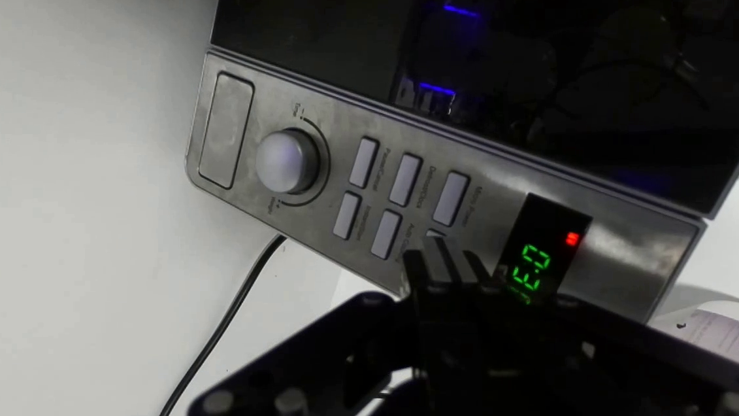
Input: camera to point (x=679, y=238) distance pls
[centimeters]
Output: Its depth is about 15.6 centimeters.
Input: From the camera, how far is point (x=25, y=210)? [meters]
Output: Maybe 0.202 meters.
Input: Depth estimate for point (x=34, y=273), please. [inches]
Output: Point (x=34, y=273) sits about 8.6 inches away.
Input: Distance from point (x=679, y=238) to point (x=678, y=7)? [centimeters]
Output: I get 7.6 centimeters.
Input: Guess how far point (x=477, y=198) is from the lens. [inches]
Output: Depth: 7.3 inches.
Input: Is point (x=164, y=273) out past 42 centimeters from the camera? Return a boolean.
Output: False
